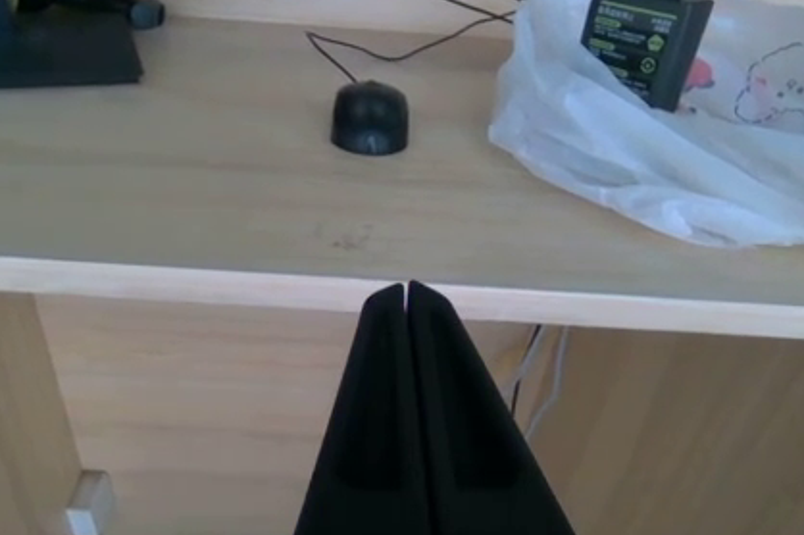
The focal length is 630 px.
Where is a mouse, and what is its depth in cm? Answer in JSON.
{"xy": [370, 118], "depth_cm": 40.5}
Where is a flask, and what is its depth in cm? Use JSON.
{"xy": [641, 27], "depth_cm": 37.0}
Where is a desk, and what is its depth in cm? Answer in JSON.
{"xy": [35, 183], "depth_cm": 35.3}
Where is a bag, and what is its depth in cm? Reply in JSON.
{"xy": [747, 145], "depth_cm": 29.9}
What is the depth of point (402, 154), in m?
0.411
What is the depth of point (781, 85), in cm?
47.6
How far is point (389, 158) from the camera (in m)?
0.408
